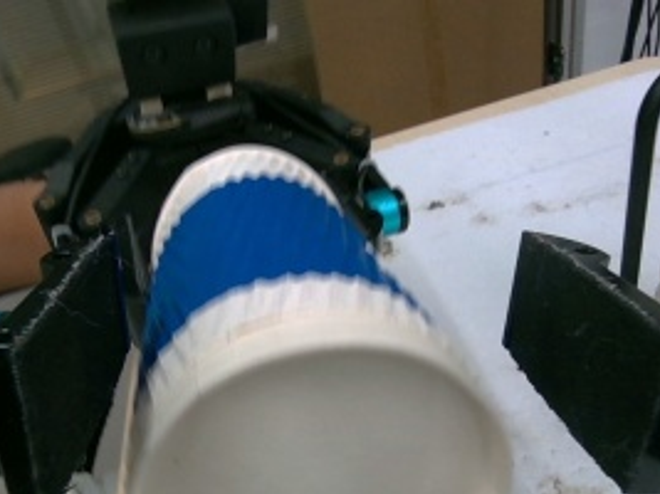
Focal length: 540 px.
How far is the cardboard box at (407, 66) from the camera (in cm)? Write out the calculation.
True size: about 80.4 cm
Endpoints: (317, 66), (542, 66)
Size in the image = 542 - 317 = 225 px
Distance = focal length * true size / size in the image = 540 * 80.4 / 225 = 193.0 cm
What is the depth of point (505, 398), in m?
0.24
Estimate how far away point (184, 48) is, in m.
0.20
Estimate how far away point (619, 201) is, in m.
0.35
